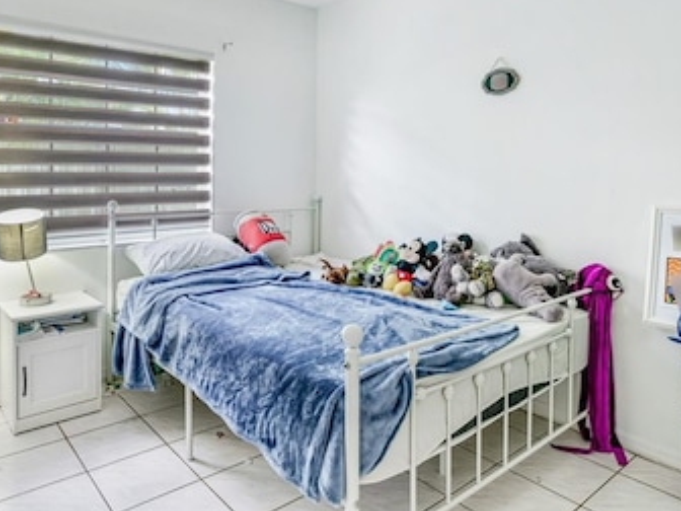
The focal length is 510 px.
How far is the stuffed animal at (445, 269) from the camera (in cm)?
275.6
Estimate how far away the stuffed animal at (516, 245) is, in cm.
283.0
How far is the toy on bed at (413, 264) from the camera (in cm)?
303.5
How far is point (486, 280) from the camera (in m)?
2.627
